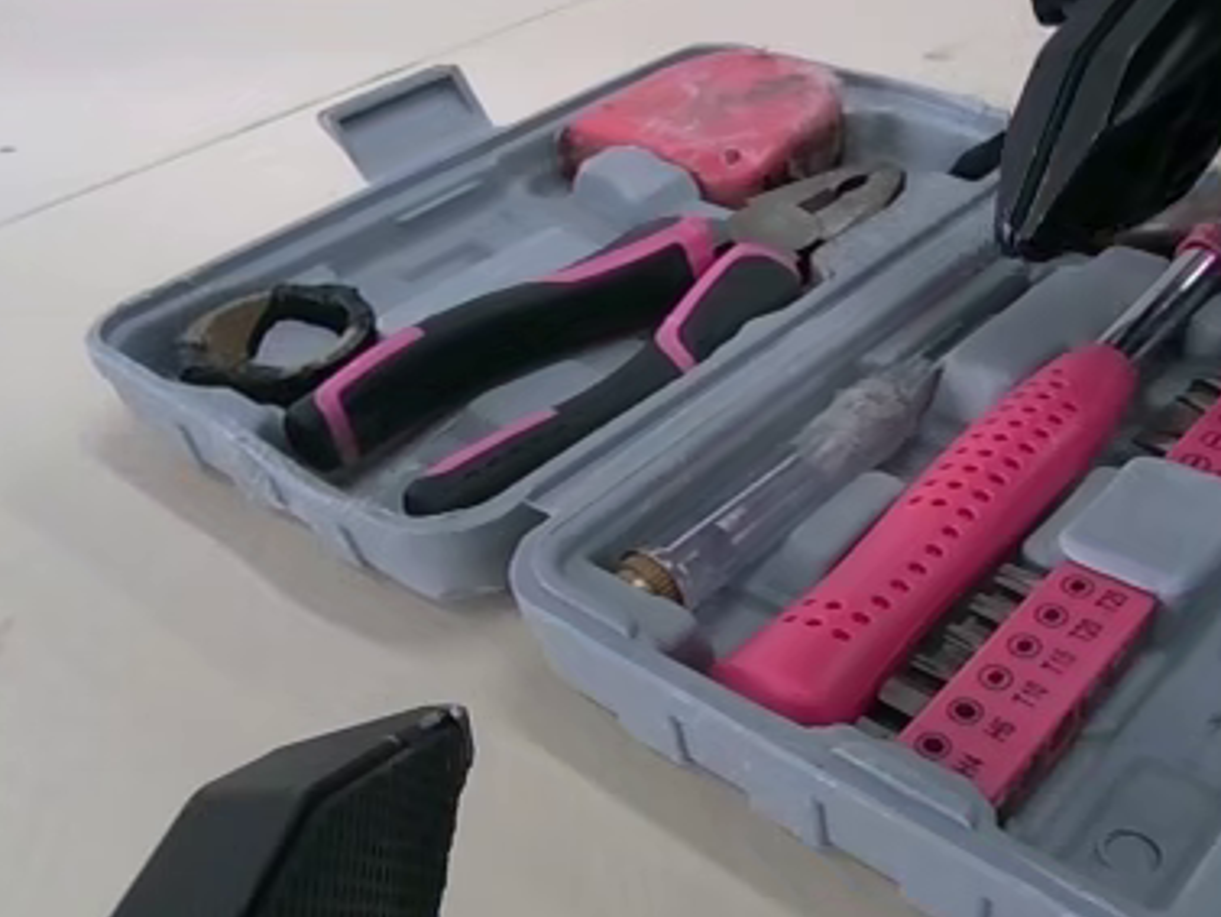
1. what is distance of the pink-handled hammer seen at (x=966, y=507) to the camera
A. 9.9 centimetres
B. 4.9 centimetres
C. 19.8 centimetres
C
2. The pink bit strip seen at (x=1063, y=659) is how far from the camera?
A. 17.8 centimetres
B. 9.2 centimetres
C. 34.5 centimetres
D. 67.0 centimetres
A
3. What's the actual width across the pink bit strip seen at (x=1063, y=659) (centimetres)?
1.7 centimetres
